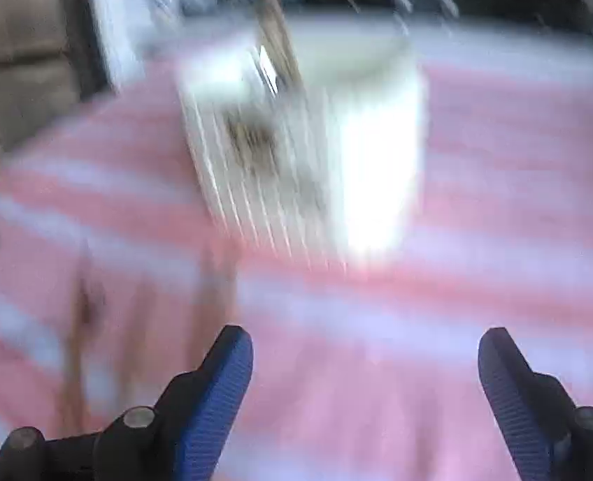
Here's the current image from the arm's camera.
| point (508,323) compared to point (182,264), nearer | Point (508,323) |
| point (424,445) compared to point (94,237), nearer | Point (424,445) |
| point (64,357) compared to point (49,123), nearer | Point (64,357) |
